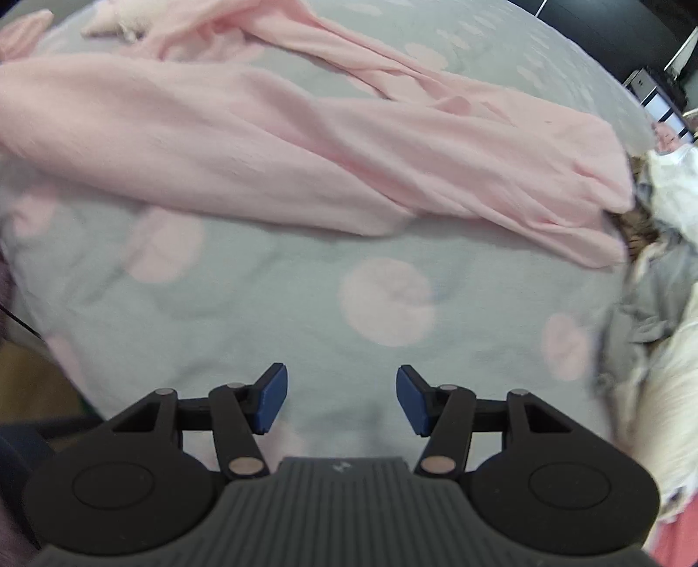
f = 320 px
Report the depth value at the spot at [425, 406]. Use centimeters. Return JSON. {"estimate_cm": 9.2}
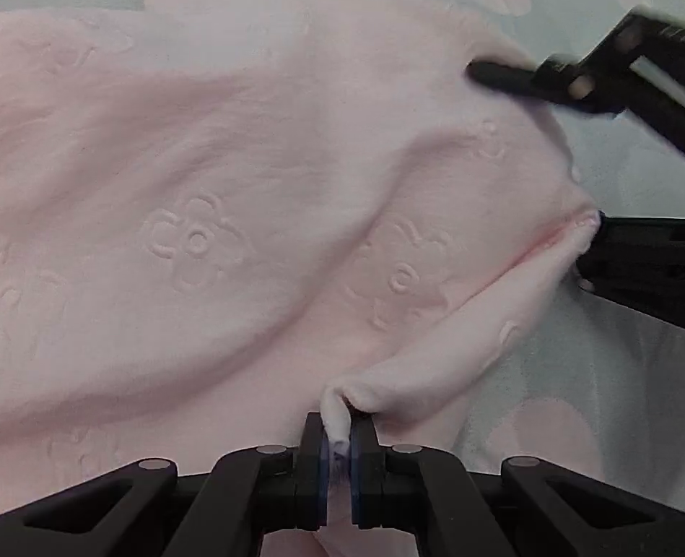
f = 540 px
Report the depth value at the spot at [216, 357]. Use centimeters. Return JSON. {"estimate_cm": 14.7}
